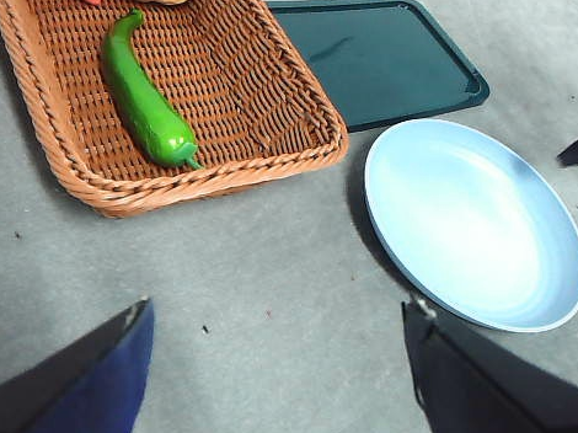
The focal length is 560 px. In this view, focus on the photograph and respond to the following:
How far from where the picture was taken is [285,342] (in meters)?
0.35

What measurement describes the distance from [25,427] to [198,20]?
438 millimetres

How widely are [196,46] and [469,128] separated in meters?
0.26

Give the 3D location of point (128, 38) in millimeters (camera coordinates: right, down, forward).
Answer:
(-118, -130, 406)

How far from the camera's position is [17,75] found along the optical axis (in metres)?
0.32

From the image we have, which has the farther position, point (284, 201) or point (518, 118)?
point (518, 118)

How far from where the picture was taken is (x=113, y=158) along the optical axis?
0.37m

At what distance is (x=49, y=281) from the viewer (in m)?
0.32

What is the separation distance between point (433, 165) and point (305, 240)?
160 millimetres

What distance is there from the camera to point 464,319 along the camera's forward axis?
407 millimetres

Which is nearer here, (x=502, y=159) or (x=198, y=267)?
(x=198, y=267)

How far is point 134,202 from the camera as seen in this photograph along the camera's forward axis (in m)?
0.29

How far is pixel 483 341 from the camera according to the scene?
0.11 meters

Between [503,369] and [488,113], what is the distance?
525 millimetres

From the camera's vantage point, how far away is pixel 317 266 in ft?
1.28

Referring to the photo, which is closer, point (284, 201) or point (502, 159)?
point (284, 201)

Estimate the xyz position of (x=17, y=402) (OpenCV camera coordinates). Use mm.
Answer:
(-40, 28, 84)

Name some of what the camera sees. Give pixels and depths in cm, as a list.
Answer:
- brown wicker basket [273, 65]: 41.8 cm
- dark-green pepper [143, 99]: 36.2 cm
- dark-green tray [376, 53]: 55.9 cm
